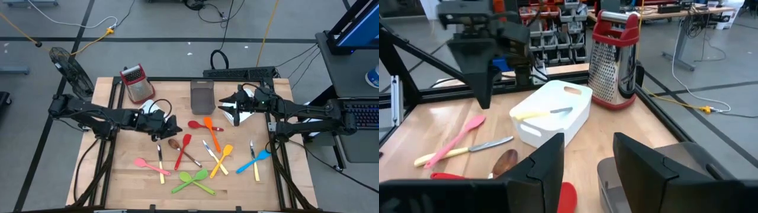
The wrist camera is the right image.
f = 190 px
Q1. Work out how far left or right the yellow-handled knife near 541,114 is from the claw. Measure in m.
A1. Around 0.078m to the left.

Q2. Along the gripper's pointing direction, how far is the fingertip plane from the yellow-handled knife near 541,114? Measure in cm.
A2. 34.1cm along the approach axis.

